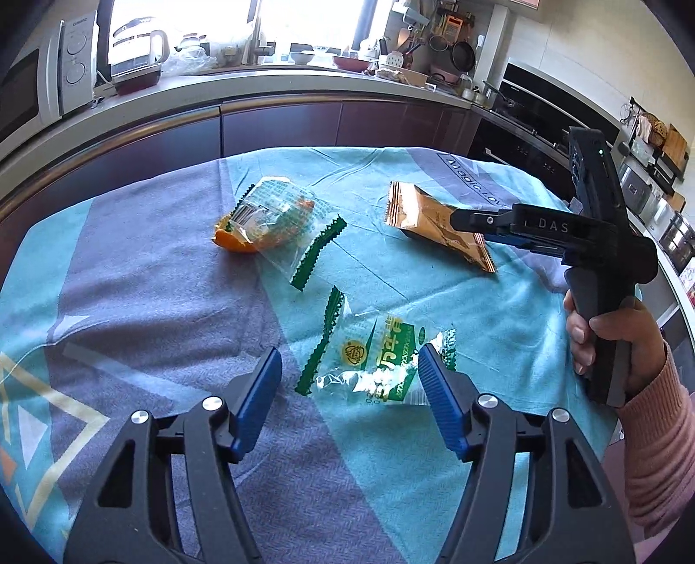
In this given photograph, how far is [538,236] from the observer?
5.43 inches

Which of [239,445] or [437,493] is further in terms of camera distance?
[437,493]

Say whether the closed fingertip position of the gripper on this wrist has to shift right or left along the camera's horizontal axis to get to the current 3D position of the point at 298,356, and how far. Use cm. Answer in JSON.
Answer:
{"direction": "left", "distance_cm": 2.7}

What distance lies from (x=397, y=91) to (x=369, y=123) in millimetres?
166

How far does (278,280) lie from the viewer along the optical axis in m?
0.170

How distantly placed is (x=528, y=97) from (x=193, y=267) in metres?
2.017

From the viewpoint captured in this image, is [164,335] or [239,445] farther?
[164,335]

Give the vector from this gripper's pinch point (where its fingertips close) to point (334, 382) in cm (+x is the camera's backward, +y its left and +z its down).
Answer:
(0.6, 0.7, 1.5)

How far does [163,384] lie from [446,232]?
237 millimetres

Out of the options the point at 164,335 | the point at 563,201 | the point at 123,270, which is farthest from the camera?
the point at 563,201

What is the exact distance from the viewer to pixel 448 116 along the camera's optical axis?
3.573ft

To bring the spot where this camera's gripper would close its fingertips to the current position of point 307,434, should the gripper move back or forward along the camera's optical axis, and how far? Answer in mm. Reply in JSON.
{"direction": "back", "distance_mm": 21}

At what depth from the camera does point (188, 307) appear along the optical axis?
0.138 meters

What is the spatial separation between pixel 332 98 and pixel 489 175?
431 mm

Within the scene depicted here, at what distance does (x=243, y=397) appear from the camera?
0.080 m

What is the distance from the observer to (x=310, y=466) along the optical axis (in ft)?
0.329

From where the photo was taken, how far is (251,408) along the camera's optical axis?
79 mm

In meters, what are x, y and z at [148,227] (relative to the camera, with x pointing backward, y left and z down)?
(-0.177, 0.170, -0.045)

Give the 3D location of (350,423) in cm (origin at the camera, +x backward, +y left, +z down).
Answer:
(-11.8, -0.1, 7.0)

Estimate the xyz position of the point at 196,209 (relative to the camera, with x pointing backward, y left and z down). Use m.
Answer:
(-0.202, 0.134, -0.064)

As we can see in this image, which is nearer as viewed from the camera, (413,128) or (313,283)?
(313,283)

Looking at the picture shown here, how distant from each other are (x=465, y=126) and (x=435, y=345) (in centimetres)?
156.8

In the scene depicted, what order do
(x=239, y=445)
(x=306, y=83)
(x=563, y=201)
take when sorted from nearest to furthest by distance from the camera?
(x=239, y=445) < (x=306, y=83) < (x=563, y=201)

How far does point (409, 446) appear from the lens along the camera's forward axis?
114mm

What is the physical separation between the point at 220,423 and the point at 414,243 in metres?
0.202

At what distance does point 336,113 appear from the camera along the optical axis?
0.609 meters

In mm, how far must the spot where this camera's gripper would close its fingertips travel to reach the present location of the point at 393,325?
28
